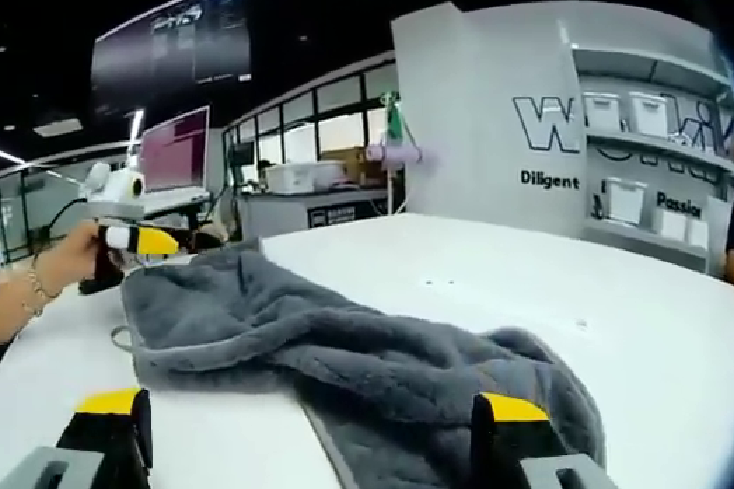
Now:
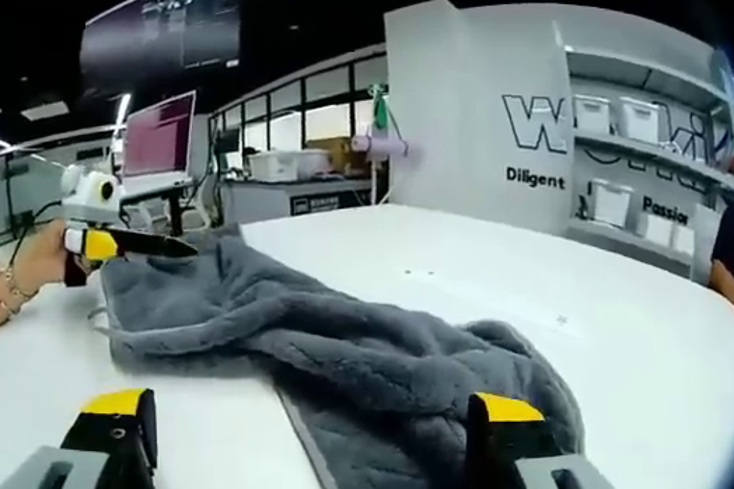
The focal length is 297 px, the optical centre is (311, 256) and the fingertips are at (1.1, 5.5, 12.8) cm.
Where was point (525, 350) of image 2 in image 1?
[547, 357]
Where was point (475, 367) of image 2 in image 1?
[497, 377]
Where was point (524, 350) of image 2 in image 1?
[545, 357]
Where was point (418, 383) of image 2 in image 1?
[441, 394]
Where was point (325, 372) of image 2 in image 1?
[350, 385]
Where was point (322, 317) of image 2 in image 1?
[346, 332]
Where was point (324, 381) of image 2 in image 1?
[349, 395]
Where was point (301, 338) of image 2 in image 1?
[326, 353]
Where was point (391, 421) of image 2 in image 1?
[415, 432]
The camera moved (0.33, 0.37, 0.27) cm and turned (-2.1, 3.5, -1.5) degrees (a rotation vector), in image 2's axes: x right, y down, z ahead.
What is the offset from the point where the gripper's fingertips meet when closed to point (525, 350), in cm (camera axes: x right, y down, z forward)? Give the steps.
In image 1: (547, 357)
Lens distortion: too large to triangulate
Estimated depth ≈ 19.7 cm
Right of the camera ≈ 18.4 cm
Down from the camera ≈ 8.1 cm
From the fingertips = (right, down, depth) - fingertips = (18.4, 8.1, 19.7) - (1.1, 5.5, 12.8) = (17.3, 2.6, 6.9) cm
Would closing now pinch that exact spot? no
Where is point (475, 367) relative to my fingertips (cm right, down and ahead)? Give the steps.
In image 1: (497, 377)
Lens distortion: too large to triangulate
Estimated depth ≈ 15.1 cm
Right of the camera ≈ 9.9 cm
Down from the camera ≈ 6.7 cm
From the fingertips = (right, down, depth) - fingertips = (9.9, 6.7, 15.1) - (1.1, 5.5, 12.8) = (8.8, 1.2, 2.3) cm
Would closing now pinch that exact spot? no
